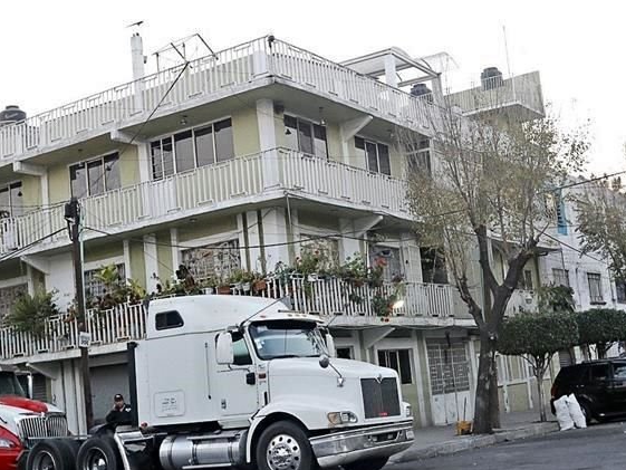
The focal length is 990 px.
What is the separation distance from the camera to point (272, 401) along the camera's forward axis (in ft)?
49.5

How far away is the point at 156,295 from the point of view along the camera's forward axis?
24.0 metres

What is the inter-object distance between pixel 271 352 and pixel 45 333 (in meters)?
13.3

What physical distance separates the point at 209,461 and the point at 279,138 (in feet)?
36.6

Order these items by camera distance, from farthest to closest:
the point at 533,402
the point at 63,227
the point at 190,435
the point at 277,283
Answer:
the point at 533,402 → the point at 63,227 → the point at 277,283 → the point at 190,435

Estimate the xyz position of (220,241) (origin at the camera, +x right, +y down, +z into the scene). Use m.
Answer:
(-2.35, 0.17, 25.28)

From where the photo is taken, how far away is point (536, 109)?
82.5ft

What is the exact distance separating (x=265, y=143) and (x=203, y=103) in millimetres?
1813

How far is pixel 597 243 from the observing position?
34.0 m

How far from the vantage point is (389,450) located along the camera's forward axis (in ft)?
50.6

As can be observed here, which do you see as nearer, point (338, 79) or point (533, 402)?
point (338, 79)

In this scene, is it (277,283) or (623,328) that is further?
(623,328)

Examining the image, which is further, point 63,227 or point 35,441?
point 63,227

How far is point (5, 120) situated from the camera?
33581 millimetres

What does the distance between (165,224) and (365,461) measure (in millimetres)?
11313

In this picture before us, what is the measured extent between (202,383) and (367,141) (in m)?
14.1

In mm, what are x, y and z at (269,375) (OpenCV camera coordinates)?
(-673, 2178, 15268)

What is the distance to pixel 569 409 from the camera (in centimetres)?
2338

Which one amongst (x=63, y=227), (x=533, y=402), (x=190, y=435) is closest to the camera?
(x=190, y=435)

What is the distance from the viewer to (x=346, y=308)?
24321mm

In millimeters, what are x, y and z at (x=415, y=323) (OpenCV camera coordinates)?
(2783, 2390, 26564)

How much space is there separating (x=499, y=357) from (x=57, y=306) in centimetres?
1438

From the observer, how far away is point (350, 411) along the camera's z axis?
1482 centimetres
